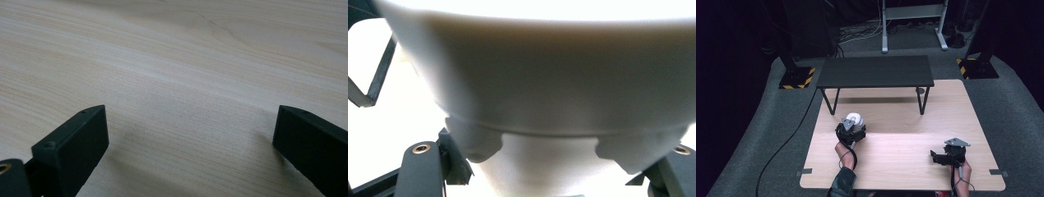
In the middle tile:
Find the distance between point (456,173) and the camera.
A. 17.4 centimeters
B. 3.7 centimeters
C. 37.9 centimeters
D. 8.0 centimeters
D

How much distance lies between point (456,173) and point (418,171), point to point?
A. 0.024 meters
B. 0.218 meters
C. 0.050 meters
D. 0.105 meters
A

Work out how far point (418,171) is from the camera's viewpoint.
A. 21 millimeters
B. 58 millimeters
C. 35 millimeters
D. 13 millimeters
B

